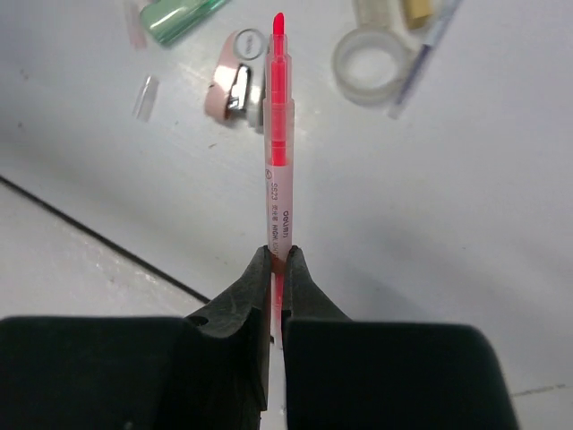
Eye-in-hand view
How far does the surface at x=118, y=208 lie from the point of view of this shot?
0.283 m
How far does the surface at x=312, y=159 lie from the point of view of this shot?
0.267 m
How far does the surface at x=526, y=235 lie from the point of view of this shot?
0.260 m
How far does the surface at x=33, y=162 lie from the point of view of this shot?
0.285 m
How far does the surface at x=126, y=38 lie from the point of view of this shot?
0.269 m
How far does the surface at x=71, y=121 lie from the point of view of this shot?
0.279 m
